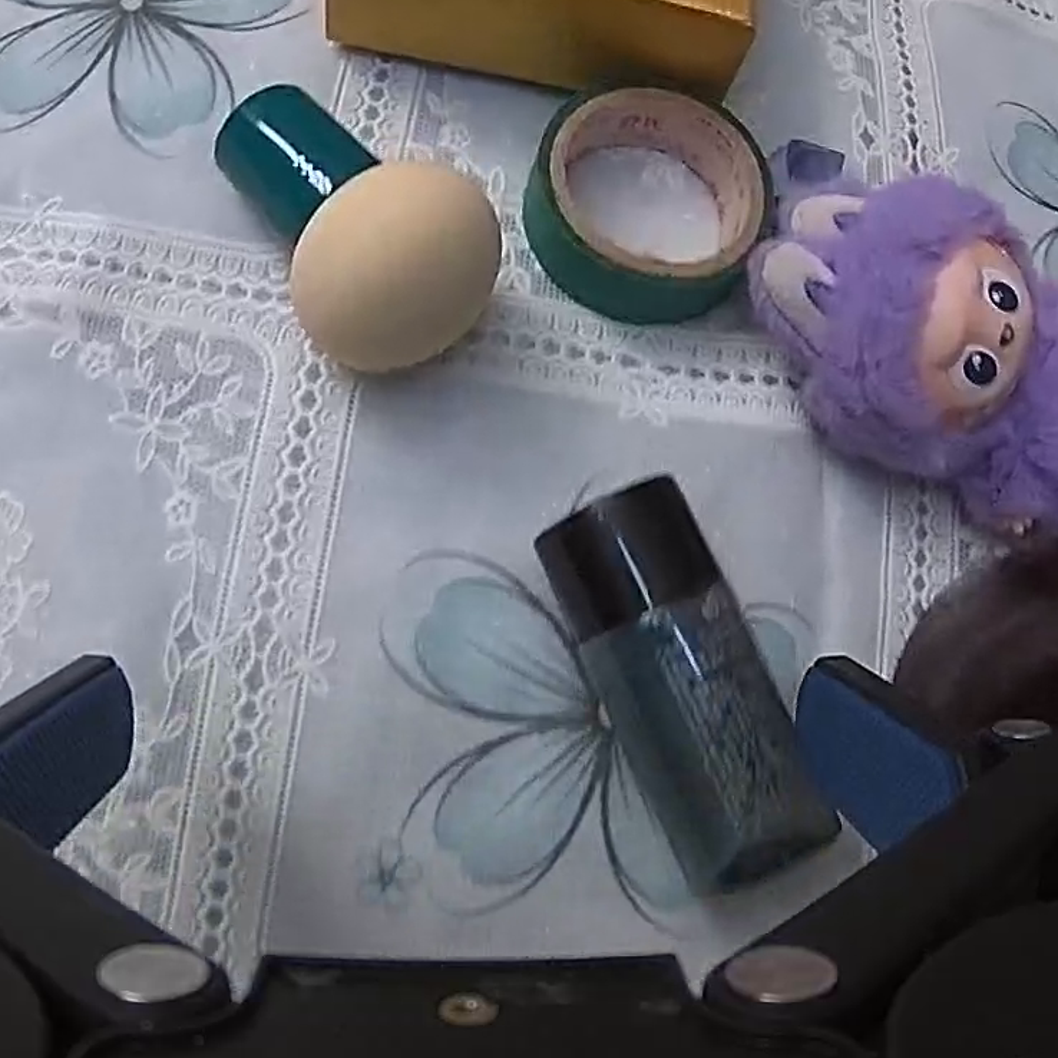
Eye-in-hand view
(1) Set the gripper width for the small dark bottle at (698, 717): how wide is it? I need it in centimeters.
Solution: 2.6 centimeters
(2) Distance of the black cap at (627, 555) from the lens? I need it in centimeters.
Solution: 16.9 centimeters
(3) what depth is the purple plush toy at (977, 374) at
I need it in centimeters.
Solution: 17.8 centimeters
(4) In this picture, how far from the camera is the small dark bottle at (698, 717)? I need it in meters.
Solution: 0.162 meters
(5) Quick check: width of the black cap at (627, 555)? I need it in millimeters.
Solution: 26 millimeters
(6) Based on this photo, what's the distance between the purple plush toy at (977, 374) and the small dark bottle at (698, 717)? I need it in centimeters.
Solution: 7.9 centimeters
